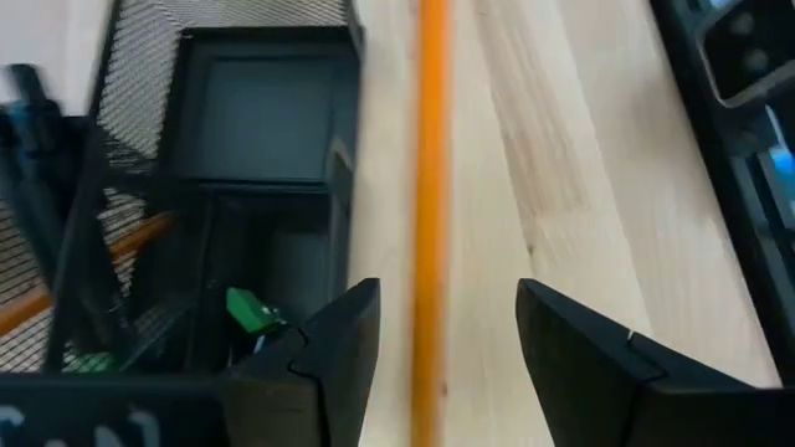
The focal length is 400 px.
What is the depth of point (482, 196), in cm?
19.9
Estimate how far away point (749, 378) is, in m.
0.18
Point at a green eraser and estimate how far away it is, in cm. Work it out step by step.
Location: (250, 308)
Opposite edges: (228, 288), (271, 331)
Apparent size = √((271 - 228)² + (331 - 288)²) = 61 px
True size ≈ 2.8 cm
Distance from the camera = focal length · true size / apparent size = 400 · 2.8 / 61 = 18.4 cm
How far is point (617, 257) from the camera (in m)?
0.19
